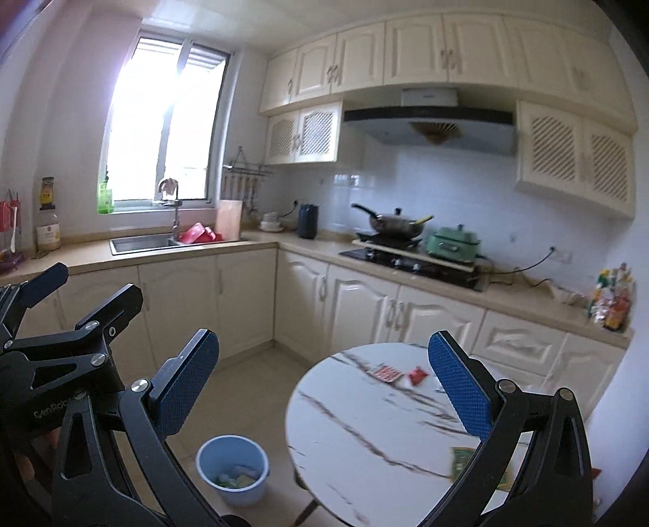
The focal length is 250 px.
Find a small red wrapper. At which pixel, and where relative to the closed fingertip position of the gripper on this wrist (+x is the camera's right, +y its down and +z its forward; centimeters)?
(418, 373), offset (22.4, 23.3, 38.6)

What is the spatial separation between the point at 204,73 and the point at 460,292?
7.276 feet

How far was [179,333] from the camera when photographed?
107.8 centimetres

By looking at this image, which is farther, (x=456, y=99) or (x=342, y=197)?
(x=342, y=197)

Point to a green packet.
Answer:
(463,462)

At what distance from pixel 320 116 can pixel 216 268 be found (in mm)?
1189

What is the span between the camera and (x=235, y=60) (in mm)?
1448

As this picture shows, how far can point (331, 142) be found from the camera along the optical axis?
4.884ft

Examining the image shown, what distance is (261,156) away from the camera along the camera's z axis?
184.7 cm

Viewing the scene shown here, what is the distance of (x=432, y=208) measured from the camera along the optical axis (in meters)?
1.453

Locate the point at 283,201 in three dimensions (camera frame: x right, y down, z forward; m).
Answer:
(-0.338, -0.502, 2.134)

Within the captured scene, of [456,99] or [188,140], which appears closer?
[456,99]

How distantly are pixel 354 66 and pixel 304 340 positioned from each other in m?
1.720

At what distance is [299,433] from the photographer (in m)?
0.341

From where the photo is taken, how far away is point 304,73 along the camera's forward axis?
4.639 feet

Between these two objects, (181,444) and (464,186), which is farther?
(464,186)

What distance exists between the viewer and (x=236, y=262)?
128.4cm

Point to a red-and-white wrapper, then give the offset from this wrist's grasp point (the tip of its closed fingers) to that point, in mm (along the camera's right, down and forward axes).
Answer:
(386, 373), offset (147, 227, 392)

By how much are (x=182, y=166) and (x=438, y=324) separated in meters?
1.836

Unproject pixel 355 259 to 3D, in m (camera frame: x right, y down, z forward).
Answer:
(0.167, 0.002, 1.249)
